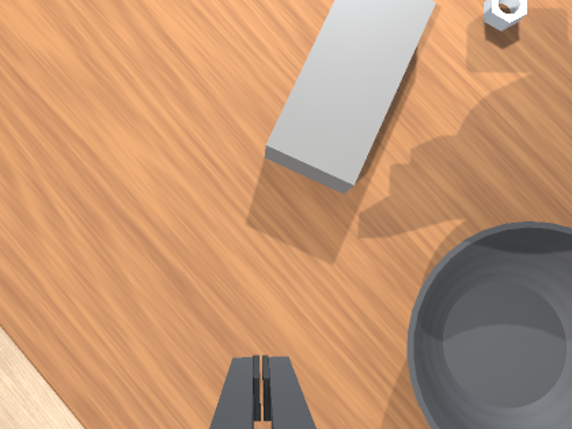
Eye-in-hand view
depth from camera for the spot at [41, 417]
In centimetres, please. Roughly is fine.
Estimated at 82 cm.
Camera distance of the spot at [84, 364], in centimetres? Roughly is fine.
Depth: 26 cm.
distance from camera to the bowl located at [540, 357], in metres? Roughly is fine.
About 0.27 m from the camera.
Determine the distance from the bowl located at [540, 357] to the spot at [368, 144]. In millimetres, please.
It's about 143 mm.
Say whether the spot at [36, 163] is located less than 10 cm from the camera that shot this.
No.
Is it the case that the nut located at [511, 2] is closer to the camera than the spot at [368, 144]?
No.
